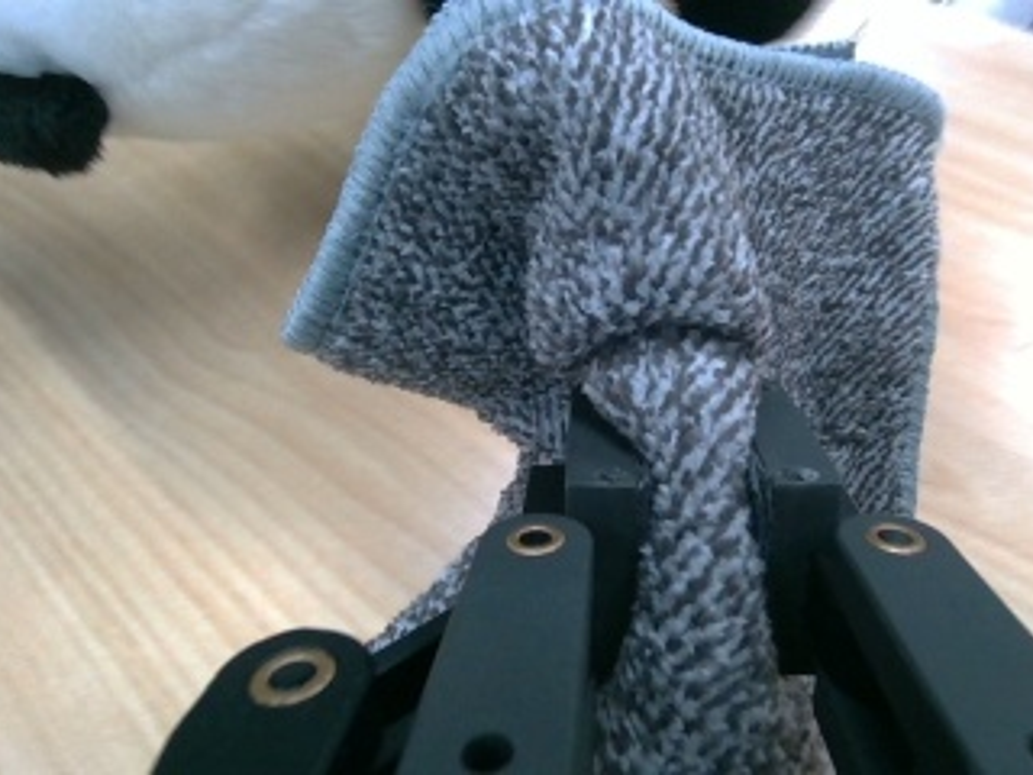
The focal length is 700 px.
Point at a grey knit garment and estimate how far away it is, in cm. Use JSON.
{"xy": [634, 224], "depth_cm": 8.0}
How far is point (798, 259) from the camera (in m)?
0.10
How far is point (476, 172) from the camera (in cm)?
8.3
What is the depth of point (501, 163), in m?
0.08
